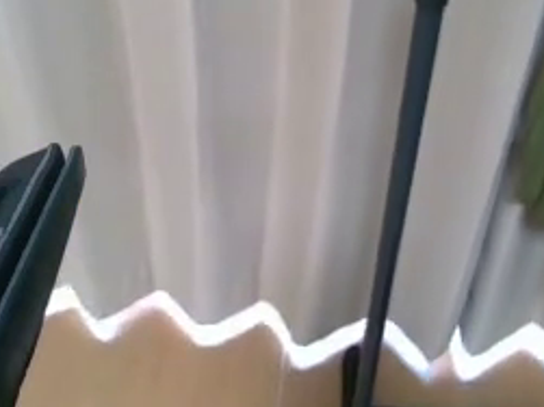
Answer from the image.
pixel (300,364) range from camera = 1166 mm
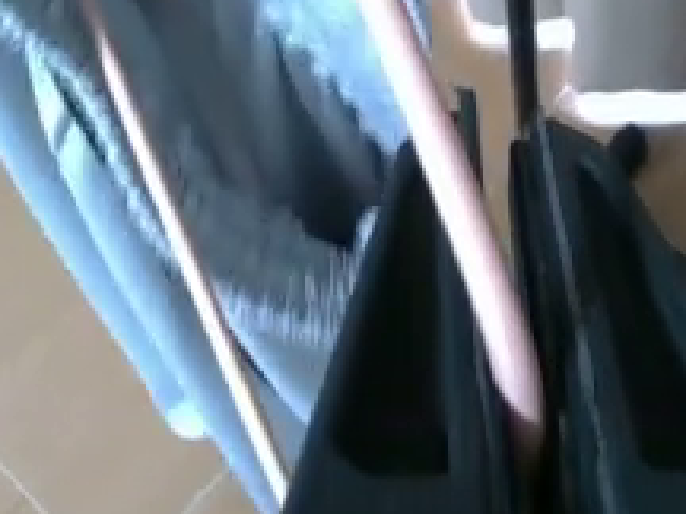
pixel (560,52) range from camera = 1149 mm
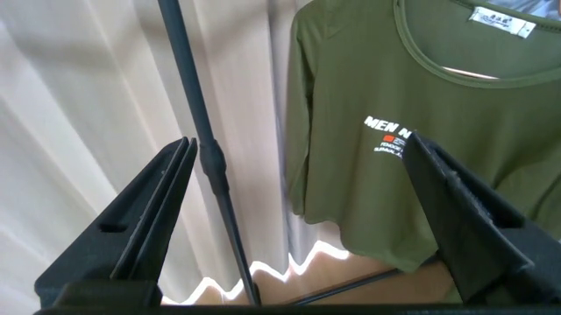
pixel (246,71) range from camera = 513 mm
